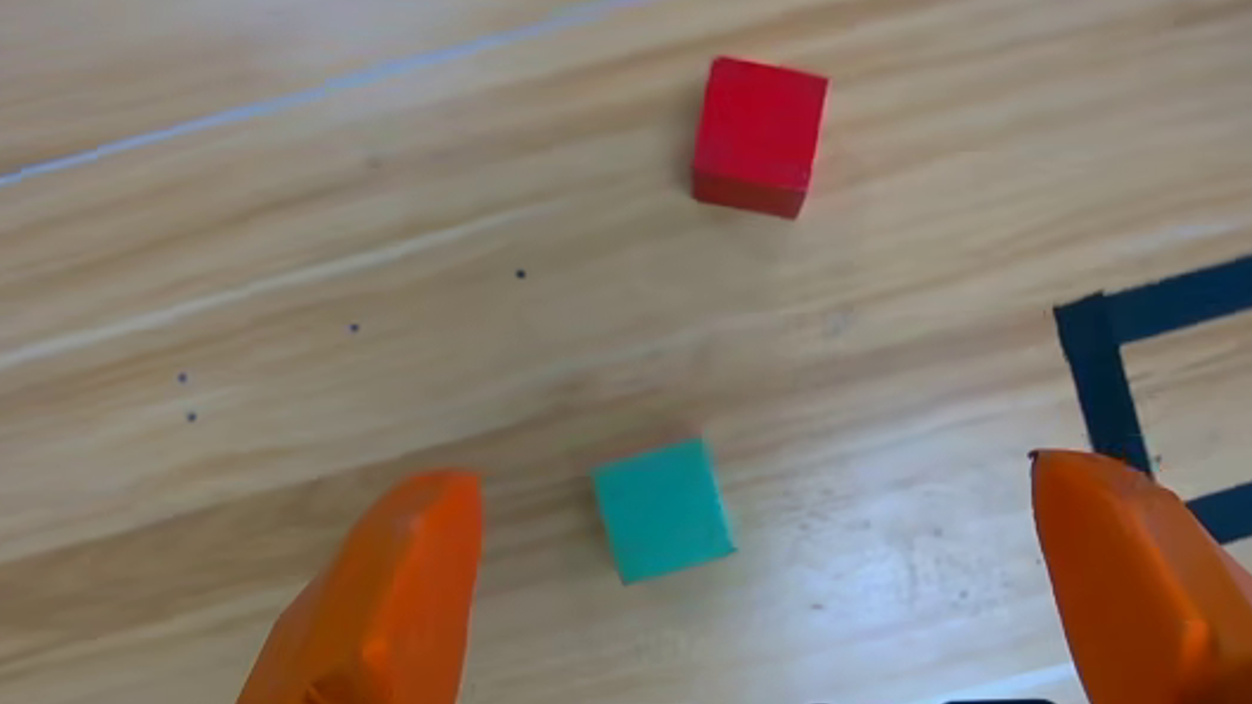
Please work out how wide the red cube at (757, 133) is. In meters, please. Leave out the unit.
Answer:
0.041
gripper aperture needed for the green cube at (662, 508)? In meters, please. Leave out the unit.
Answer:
0.040
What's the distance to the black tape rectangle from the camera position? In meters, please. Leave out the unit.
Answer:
0.346
